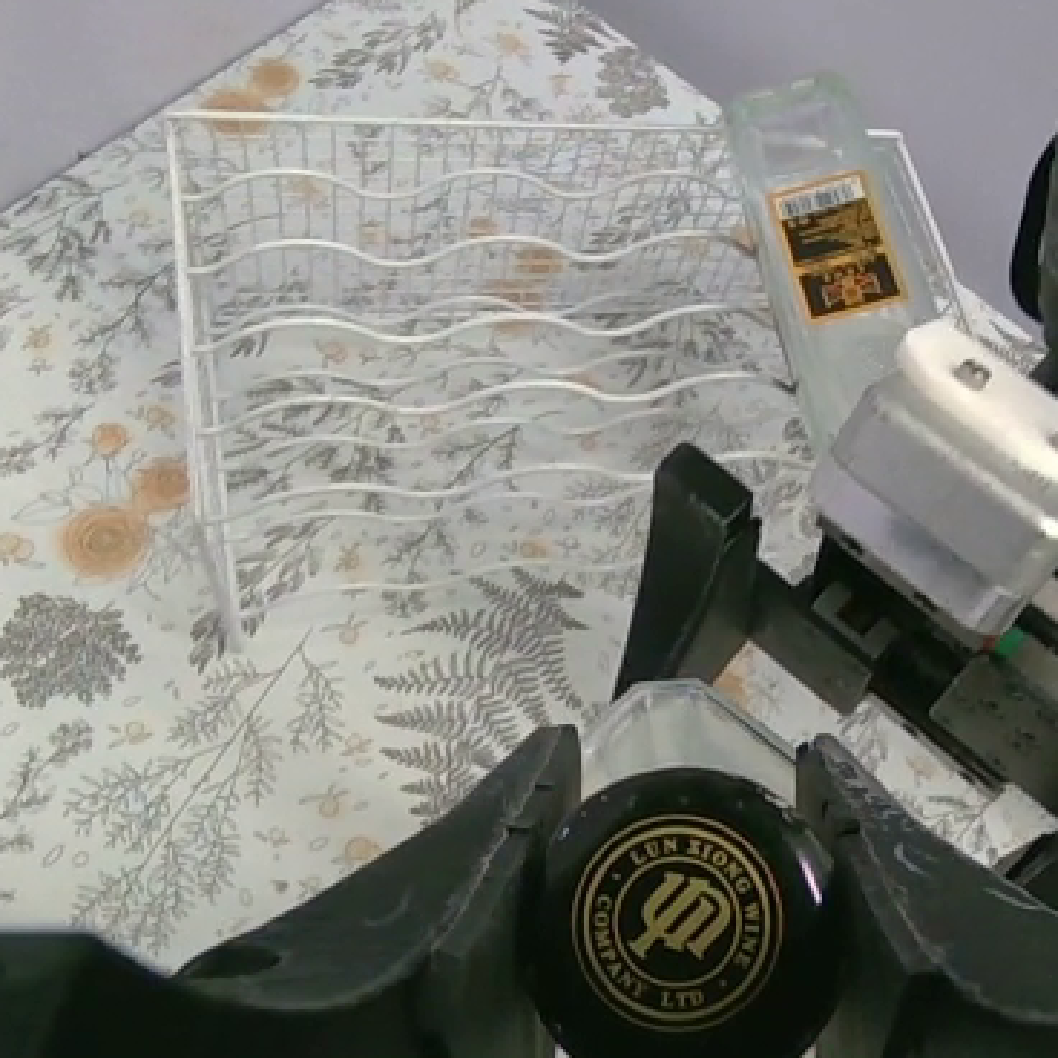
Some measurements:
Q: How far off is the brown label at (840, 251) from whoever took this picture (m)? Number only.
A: 0.493
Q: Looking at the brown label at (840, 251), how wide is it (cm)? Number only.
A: 4.4
